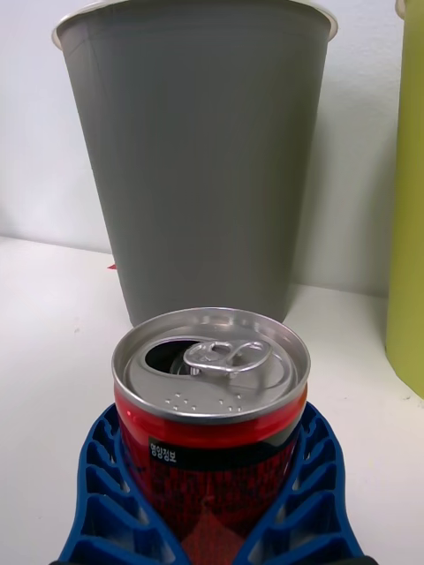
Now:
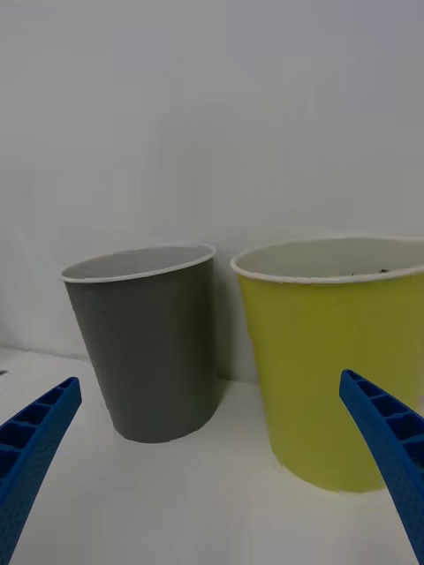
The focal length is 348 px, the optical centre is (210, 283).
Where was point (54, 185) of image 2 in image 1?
out of view
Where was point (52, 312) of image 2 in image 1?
[57, 186]
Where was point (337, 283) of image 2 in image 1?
out of view
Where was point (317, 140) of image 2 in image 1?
out of view
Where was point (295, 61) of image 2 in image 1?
out of view
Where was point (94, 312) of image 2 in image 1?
[116, 87]
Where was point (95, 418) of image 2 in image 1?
[105, 312]
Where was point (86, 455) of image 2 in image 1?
[87, 355]
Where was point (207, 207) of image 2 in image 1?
out of view
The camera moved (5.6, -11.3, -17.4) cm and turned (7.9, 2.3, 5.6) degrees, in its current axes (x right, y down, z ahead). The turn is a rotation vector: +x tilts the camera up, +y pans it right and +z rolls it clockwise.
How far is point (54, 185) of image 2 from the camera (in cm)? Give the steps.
In image 1: out of view, so can't triangulate
Estimated depth ≈ 61.4 cm
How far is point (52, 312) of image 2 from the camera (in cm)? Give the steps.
In image 1: (57, 186)
Lens distortion: small
Corrected for the turn = (57, 186) rotated by (-7.9, -2.3, -5.6) degrees = (38, 250)
Disparity in y = 250 - 312 = -62 px
Pixels from centre = 250 - 283 = -33 px
Depth = (focal length * move down - pixels from centre * move ahead) / disparity = (348 * (-11.3) - (-33) * (-17.4)) / (-62) = (-3932.4 - 574.2) / (-62) = -4506.6 / (-62) = 72.7 cm
